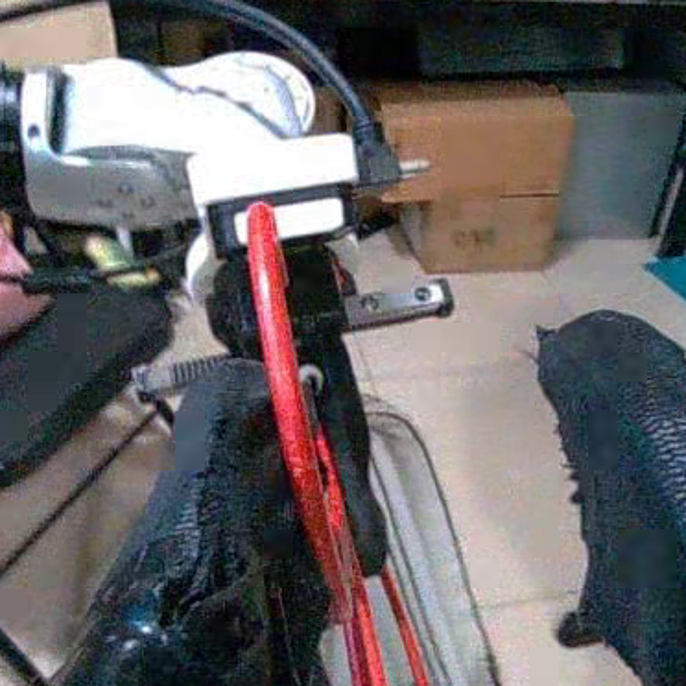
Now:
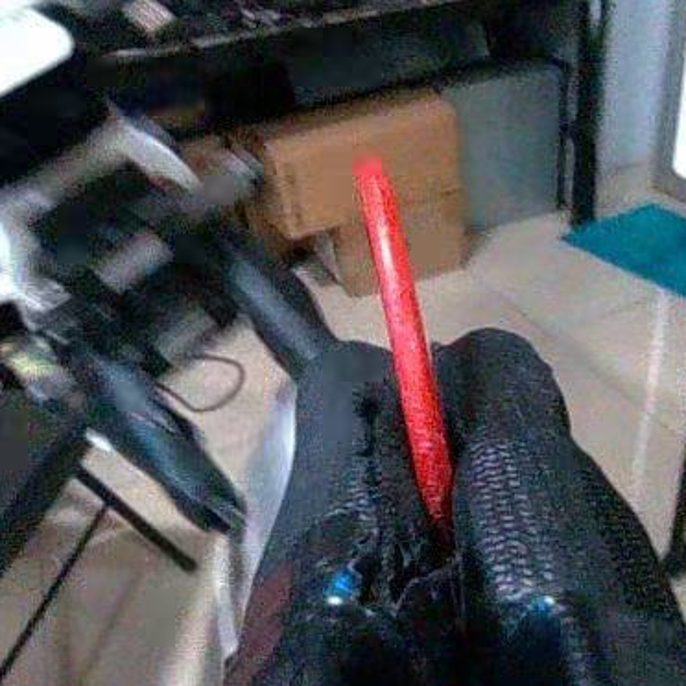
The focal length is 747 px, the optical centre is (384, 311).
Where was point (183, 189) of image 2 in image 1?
moved
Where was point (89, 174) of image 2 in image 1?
moved
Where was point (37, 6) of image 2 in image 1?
moved
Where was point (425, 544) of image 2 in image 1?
on the gripper
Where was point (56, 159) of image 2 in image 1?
moved
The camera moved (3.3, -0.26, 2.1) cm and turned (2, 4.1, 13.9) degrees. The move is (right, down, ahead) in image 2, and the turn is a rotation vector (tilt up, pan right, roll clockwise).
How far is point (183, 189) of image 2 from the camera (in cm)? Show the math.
Same point in image 1: it moved, so can't triangulate
Estimated depth ~ 19.7 cm
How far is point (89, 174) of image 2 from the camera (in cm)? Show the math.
Same point in image 1: it moved, so can't triangulate
Estimated depth ~ 19.3 cm
